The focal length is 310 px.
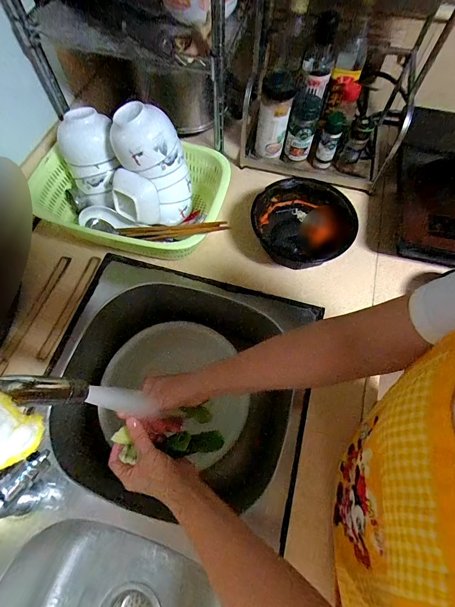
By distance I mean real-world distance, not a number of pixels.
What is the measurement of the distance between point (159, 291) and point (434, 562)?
1.740 feet

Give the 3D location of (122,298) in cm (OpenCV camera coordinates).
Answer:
(-20.6, -1.0, 60.7)

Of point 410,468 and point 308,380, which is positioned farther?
point 308,380

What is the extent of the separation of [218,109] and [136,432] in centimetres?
54.7

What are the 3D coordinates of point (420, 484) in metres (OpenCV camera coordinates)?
(0.121, 0.113, 0.193)

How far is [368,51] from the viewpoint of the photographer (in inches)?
27.25

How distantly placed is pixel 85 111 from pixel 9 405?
563mm

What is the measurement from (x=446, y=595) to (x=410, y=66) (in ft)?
2.82

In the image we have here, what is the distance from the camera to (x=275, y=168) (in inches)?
28.04

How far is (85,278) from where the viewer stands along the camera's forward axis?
23.63 inches

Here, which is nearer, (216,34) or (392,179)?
(216,34)

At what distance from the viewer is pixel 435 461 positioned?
0.19 metres

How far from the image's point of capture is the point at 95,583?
0.55 meters

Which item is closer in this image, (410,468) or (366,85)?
(410,468)

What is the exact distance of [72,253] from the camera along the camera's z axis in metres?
0.62

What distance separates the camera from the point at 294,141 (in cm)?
67.5

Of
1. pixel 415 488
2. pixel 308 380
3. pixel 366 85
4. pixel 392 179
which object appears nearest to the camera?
pixel 415 488

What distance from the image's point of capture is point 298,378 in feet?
1.26

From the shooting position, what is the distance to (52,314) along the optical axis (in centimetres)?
56.2

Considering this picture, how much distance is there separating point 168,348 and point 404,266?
509mm

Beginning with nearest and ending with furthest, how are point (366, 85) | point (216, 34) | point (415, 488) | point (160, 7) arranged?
point (415, 488) → point (216, 34) → point (160, 7) → point (366, 85)

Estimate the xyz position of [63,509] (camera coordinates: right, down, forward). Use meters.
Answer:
(-0.232, 0.292, 0.438)

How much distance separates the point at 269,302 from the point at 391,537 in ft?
1.33
